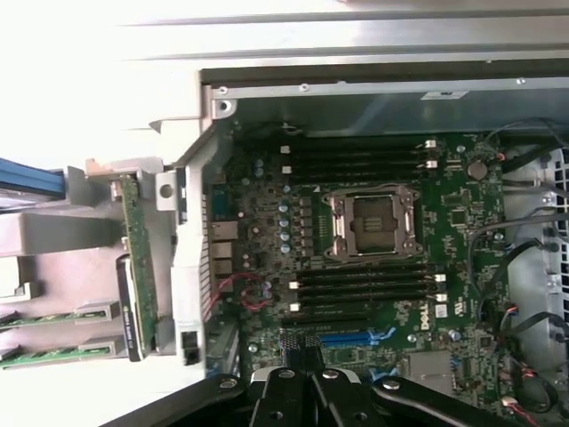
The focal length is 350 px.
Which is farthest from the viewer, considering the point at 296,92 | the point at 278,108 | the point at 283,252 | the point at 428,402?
the point at 283,252

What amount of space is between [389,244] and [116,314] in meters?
0.288

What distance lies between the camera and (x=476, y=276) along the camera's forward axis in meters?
0.364

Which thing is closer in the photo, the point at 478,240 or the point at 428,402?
the point at 428,402

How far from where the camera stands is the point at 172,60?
383 millimetres

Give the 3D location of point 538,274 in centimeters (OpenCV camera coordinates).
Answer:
(28.0, 6.2, 38.1)

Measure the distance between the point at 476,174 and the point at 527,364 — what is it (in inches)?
8.34

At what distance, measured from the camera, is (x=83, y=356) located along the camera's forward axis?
34.5 cm

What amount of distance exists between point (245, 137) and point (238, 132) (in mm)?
22

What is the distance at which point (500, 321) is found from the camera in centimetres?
36.1

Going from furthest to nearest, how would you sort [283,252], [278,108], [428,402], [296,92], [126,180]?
1. [283,252]
2. [126,180]
3. [278,108]
4. [296,92]
5. [428,402]

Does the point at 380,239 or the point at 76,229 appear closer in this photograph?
the point at 76,229

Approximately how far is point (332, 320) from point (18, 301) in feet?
1.073

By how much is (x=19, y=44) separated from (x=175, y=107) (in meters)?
0.306

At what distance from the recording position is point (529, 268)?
38.1 cm

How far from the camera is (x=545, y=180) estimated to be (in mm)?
385

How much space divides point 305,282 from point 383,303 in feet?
0.279

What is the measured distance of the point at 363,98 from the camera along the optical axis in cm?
25.2

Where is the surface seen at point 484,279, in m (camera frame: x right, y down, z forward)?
(0.210, 0.065, 0.364)

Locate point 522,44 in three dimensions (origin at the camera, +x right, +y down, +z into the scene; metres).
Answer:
(0.266, -0.194, 0.386)

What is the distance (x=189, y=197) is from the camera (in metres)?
0.225

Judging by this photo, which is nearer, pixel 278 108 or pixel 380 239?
pixel 278 108

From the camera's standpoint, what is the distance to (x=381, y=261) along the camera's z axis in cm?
36.1
